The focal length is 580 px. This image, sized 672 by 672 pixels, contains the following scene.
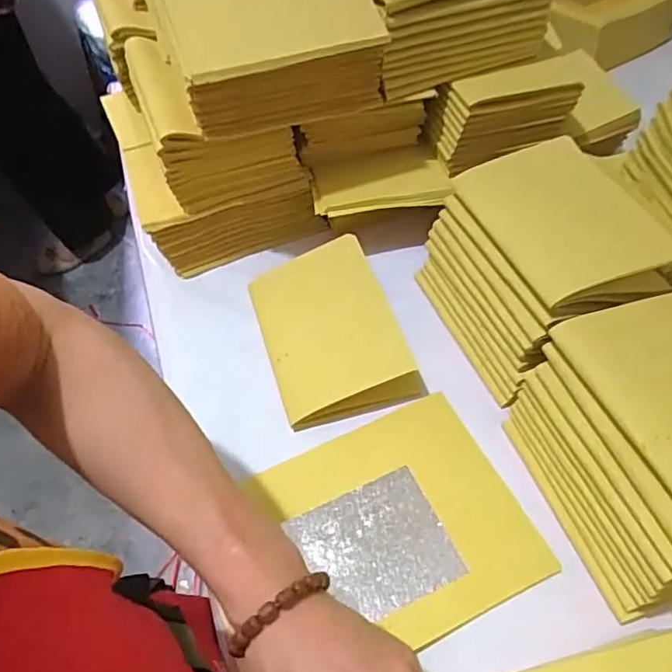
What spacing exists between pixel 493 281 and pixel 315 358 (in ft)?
0.53

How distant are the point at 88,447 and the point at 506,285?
323mm

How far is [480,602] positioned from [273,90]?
40.7 cm

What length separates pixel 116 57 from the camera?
1.936 feet

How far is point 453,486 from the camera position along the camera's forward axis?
451 mm

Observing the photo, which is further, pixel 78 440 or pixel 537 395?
pixel 537 395

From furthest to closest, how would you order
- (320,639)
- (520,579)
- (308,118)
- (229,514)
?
(308,118) > (520,579) > (229,514) > (320,639)

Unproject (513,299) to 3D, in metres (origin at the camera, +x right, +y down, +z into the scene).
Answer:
(0.139, -0.029, 0.458)

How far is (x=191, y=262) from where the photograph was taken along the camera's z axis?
59.1 centimetres

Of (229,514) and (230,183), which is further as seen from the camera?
(230,183)

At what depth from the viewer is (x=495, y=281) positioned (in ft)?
1.58

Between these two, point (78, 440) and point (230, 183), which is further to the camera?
point (230, 183)

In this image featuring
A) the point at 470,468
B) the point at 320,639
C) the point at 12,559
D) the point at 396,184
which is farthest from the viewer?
the point at 396,184

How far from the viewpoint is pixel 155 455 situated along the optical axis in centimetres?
30.1

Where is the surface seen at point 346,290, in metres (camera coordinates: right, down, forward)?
(0.009, -0.041, 0.519)

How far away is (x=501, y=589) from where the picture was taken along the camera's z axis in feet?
1.32

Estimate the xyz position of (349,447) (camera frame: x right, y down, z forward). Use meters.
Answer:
(0.011, 0.090, 0.474)

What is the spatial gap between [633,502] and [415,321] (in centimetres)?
26.8

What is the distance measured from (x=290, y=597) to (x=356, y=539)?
160mm

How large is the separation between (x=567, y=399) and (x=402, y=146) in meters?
0.32

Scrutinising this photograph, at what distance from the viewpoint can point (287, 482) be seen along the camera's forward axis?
0.45 meters

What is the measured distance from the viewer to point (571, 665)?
1.036 ft

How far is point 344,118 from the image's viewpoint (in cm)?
53.3
